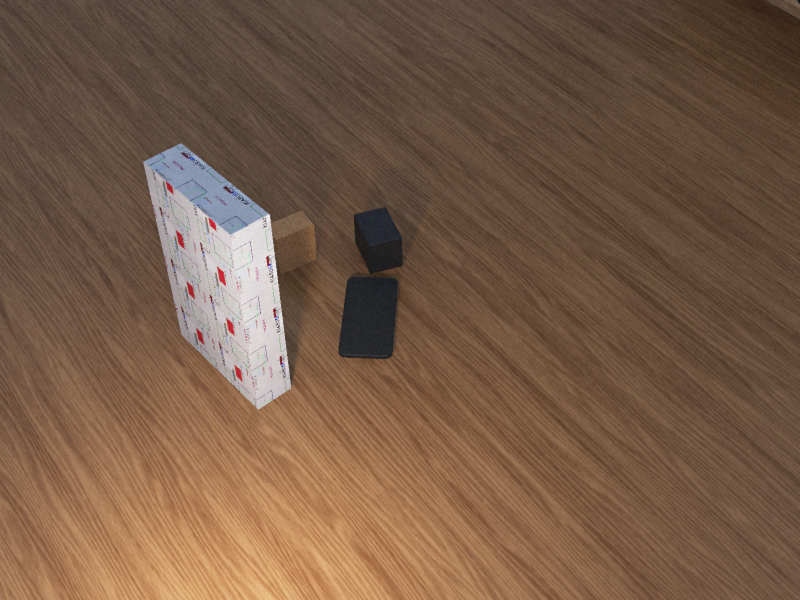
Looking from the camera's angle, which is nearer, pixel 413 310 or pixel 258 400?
pixel 258 400

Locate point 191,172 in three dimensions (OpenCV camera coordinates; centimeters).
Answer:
(-25.6, -15.6, 134.8)

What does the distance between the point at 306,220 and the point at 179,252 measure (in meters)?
0.278

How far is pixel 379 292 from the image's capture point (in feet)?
5.371

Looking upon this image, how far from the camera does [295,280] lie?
65.69 inches

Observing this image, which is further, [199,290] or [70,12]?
[70,12]

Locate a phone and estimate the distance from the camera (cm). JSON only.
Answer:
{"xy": [368, 318], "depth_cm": 160.0}

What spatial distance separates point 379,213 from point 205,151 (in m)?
0.390

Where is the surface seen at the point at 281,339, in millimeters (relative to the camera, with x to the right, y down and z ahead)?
(-155, 52, 1441)

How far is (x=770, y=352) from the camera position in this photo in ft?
5.106

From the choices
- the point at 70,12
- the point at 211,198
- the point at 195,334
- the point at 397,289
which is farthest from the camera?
the point at 70,12

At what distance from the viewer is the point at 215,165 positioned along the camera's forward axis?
1868 millimetres

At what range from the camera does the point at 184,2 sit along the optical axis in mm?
2244

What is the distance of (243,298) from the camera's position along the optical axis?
134.3 centimetres

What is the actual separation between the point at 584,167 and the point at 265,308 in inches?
28.04

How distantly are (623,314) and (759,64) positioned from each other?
736 mm

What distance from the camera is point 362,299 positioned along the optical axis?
1.627m

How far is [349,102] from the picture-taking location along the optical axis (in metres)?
1.993
